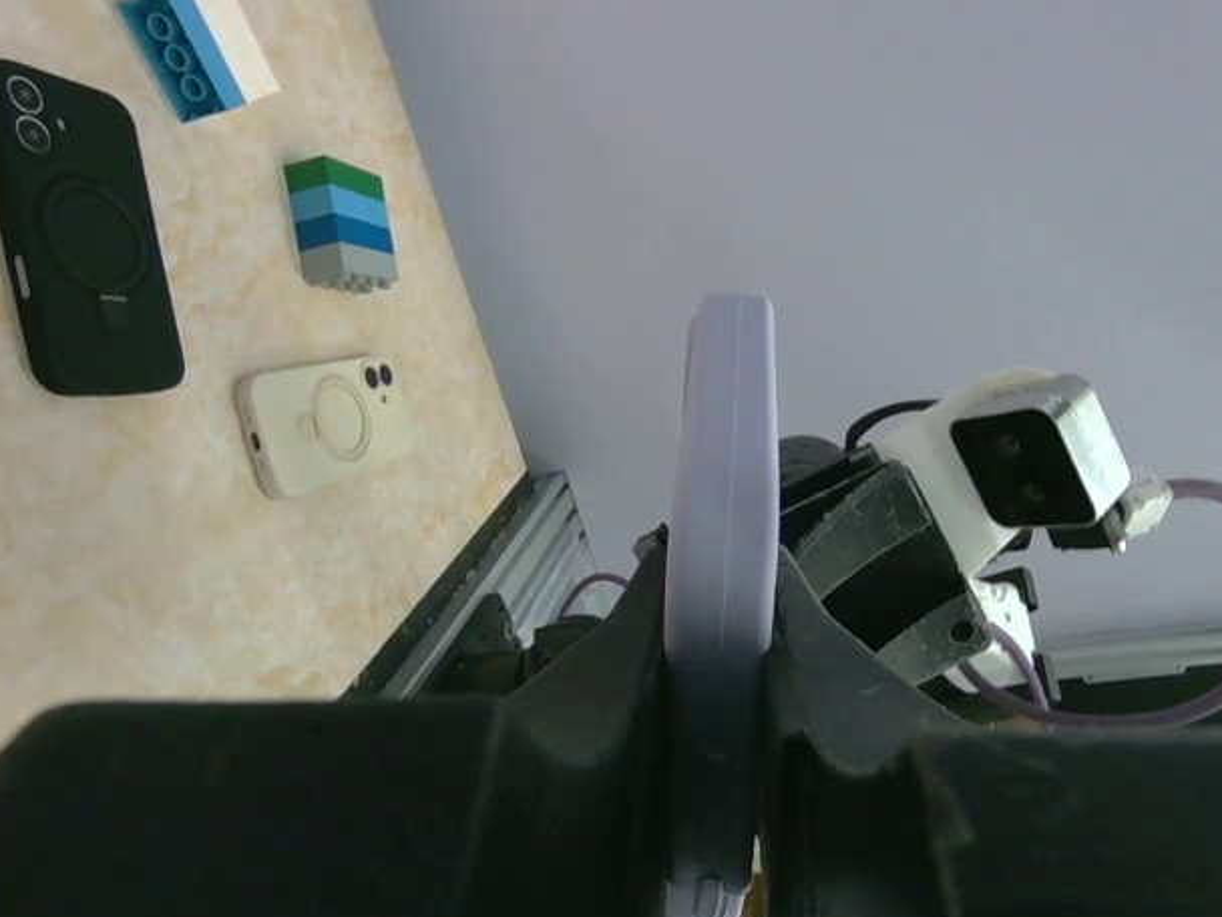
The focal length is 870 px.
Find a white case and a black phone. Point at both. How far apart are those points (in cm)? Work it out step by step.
White case: at (326, 419), depth ≈ 55.8 cm
Black phone: at (59, 137), depth ≈ 40.1 cm
Gap across the image ≈ 13.8 cm
Depth gap = 55.8 - 40.1 = 15.7 cm
Distance = sqrt(gap across the image^2 + depth gap^2) = sqrt(13.8^2 + 15.7^2) = 20.9 cm
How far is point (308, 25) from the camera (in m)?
0.622
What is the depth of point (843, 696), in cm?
8.3
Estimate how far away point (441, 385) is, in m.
0.725
